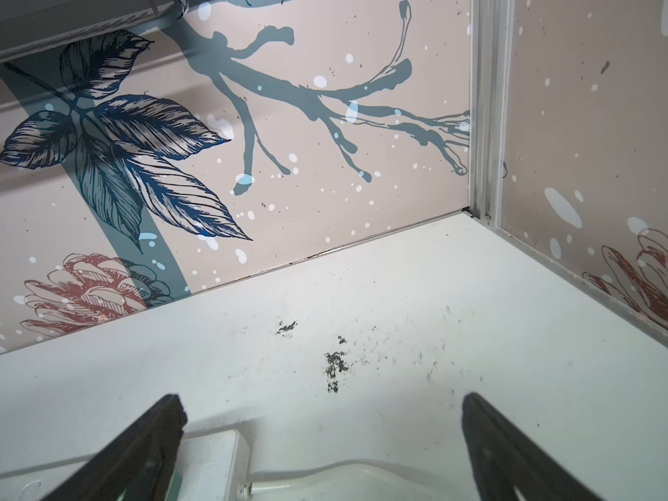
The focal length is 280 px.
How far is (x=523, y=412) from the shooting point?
0.24 m

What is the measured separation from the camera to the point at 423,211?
0.54m

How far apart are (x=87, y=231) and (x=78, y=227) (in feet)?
0.05

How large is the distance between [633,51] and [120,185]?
0.64 m

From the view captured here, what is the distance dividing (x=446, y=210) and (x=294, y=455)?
18.14 inches

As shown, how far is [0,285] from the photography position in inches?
18.02

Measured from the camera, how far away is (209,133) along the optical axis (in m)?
0.42

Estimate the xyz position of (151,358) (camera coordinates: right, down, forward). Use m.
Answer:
(-0.251, 0.139, 0.377)

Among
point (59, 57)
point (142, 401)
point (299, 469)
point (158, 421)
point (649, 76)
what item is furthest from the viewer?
point (59, 57)

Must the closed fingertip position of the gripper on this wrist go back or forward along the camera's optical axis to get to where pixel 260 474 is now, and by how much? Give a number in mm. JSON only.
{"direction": "forward", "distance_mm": 140}

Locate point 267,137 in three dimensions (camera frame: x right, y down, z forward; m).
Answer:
(-0.107, -0.169, 0.442)

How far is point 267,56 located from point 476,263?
0.40 metres

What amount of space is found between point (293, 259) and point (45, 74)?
0.43 metres

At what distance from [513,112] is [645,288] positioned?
0.26m

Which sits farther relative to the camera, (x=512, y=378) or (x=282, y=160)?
(x=282, y=160)

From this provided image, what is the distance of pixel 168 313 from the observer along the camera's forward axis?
0.46 meters

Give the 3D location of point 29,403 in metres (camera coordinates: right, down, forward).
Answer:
(-0.404, 0.189, 0.356)

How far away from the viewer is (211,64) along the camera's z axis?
38.7cm

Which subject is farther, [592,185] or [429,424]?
[592,185]

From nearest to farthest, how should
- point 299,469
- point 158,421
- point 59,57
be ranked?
point 158,421 < point 299,469 < point 59,57

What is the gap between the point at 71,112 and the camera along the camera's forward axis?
0.38 m

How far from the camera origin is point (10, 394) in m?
0.38

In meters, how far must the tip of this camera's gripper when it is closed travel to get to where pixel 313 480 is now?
0.17

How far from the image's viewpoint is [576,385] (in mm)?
246

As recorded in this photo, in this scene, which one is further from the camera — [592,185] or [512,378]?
[592,185]

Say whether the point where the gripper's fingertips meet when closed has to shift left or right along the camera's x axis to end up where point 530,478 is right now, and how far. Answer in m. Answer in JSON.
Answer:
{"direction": "right", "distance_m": 0.049}

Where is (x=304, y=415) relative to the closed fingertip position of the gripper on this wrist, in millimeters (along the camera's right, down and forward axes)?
(-23, 98, 175)
